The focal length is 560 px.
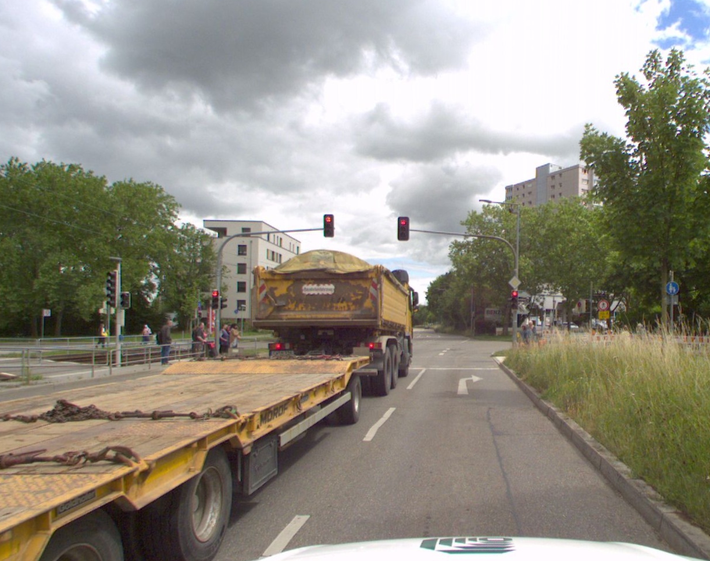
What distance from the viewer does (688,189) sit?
401 inches

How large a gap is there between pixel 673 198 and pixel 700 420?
306 inches

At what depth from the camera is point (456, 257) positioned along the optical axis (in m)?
61.1

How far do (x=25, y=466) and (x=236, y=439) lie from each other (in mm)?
1421

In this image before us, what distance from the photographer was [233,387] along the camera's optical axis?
19.7 feet

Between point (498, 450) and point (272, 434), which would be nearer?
point (272, 434)

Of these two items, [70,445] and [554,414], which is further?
[554,414]

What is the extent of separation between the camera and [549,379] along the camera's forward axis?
11.3 m

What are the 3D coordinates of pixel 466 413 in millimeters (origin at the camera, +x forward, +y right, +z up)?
(9587, 1992, -2301)

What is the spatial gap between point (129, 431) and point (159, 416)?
0.50m

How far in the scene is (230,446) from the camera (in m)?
4.25

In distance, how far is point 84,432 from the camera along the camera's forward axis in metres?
3.64

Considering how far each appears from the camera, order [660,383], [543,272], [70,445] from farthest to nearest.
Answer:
[543,272], [660,383], [70,445]

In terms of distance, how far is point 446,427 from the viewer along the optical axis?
8244 mm

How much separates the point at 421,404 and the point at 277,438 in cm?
608

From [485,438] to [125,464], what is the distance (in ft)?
17.8

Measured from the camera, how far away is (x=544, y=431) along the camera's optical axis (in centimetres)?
754

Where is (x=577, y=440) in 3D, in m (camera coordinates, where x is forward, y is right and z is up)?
(6.68, 2.84, -2.02)

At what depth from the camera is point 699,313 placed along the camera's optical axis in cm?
2926

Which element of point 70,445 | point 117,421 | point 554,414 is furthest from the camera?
point 554,414

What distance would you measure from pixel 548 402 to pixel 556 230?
4873 centimetres

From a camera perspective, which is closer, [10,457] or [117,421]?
[10,457]

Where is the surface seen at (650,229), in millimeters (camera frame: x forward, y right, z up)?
(10819, 6115, 1064)
